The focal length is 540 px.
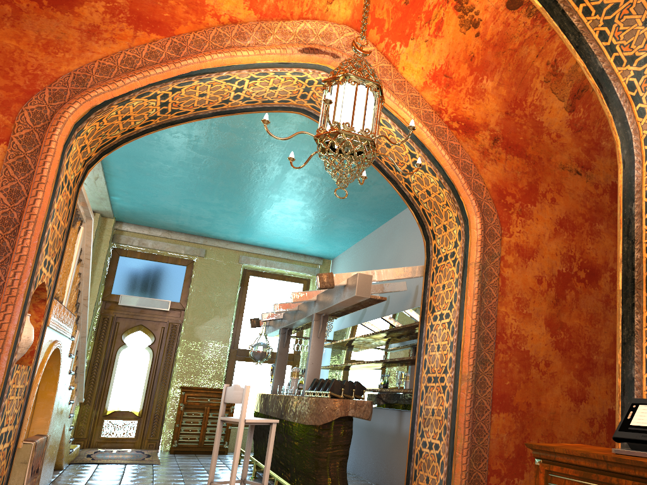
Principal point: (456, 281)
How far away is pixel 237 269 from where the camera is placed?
39.0 feet

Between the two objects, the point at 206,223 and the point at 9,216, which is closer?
the point at 9,216

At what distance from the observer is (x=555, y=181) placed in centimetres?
634

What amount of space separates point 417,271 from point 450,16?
2.86 meters

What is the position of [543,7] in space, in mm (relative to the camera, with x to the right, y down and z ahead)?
(589, -1892, 3725)

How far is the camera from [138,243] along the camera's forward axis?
11.0 meters

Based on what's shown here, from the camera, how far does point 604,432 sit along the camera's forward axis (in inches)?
240

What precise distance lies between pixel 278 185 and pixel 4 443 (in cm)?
523

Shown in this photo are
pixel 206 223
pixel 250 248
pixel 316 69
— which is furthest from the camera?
pixel 250 248

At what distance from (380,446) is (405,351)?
162cm

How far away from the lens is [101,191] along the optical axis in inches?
359

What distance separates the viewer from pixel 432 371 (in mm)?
5930

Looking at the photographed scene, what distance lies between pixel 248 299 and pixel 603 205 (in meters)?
8.45

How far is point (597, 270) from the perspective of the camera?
644cm

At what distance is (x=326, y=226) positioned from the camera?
34.0 ft

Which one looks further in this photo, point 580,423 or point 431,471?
point 580,423

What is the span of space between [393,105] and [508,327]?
2.57 meters

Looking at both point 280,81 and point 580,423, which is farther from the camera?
point 580,423

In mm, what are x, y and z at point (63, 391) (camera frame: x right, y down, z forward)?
(-4591, 1312, 6370)

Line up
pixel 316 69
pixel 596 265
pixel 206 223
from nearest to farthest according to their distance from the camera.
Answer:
pixel 316 69, pixel 596 265, pixel 206 223

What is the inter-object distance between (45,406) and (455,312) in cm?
443

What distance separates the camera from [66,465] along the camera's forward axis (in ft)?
26.3

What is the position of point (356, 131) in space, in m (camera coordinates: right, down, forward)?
(-0.73, -1.10, 3.96)
